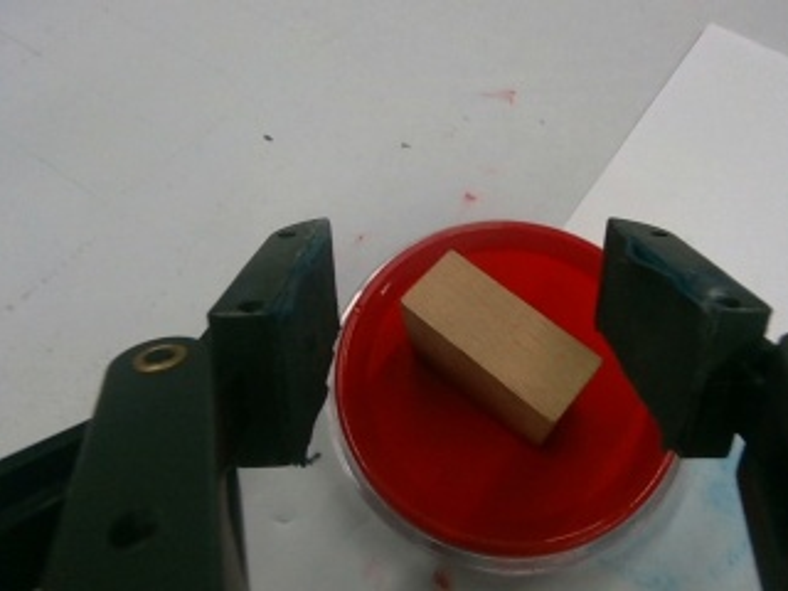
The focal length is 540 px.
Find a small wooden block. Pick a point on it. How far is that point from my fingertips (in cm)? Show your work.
Where the fingertips would meet: pixel (464, 272), depth ≈ 10.8 cm
Small wooden block: pixel (501, 341), depth ≈ 9.5 cm
Forward = object depth - fingertip depth = 9.5 - 10.8 = -1.3 cm
Right of the fingertips ≈ 0.6 cm
Down from the fingertips ≈ 1.3 cm
Straight-line distance = √(forward² + right² + down²) = √((-1.3)² + 0.6² + 1.3²) = 1.9 cm
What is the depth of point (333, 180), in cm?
15.9
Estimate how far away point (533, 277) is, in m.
0.130
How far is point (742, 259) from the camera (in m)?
0.145
